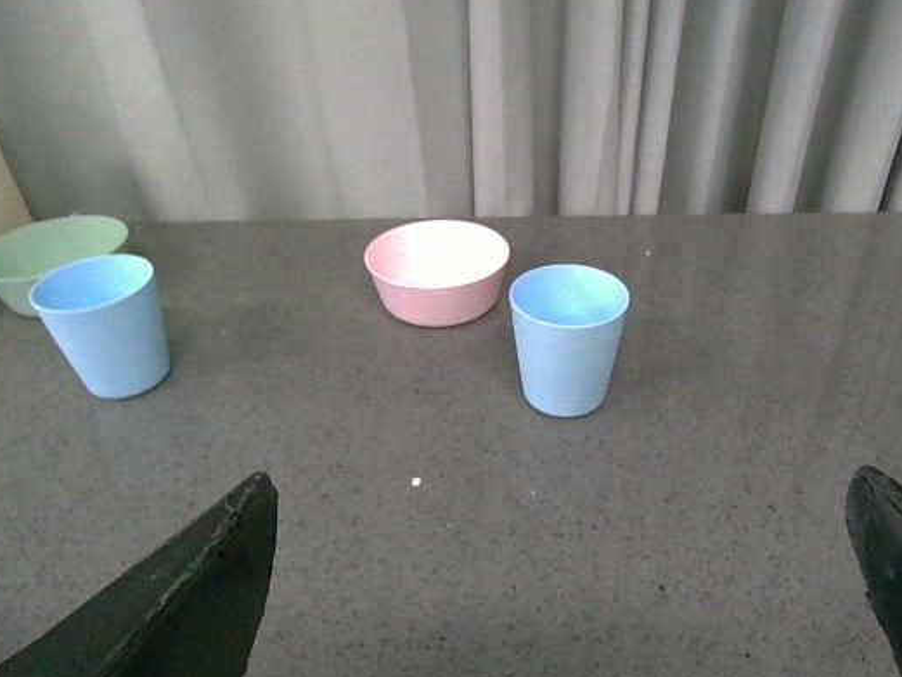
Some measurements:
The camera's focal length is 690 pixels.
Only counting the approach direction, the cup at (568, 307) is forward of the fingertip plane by 35.3 cm.
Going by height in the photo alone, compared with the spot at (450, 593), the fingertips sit higher.
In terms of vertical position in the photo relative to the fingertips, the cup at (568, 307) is further up.
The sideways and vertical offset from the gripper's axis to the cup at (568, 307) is 3.7 cm right and 15.7 cm down.
